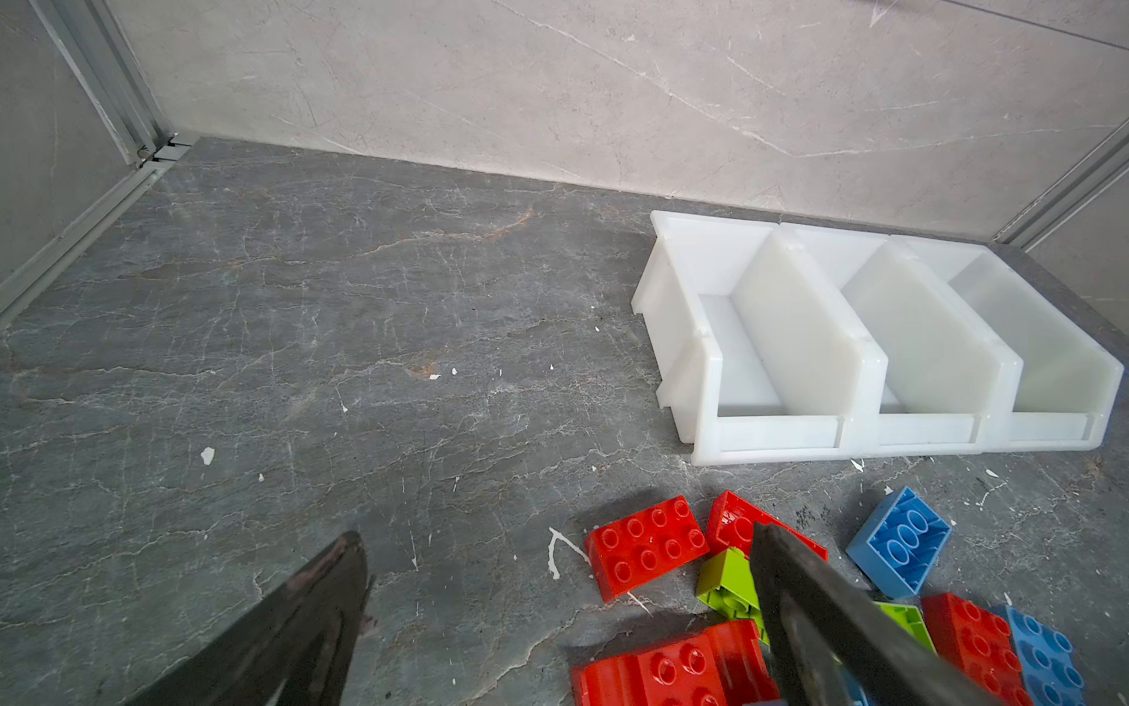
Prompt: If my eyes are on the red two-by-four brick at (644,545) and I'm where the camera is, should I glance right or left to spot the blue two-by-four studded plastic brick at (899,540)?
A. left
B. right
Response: B. right

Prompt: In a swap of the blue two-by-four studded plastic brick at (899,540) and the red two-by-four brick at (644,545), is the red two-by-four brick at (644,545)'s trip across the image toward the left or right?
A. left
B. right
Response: B. right

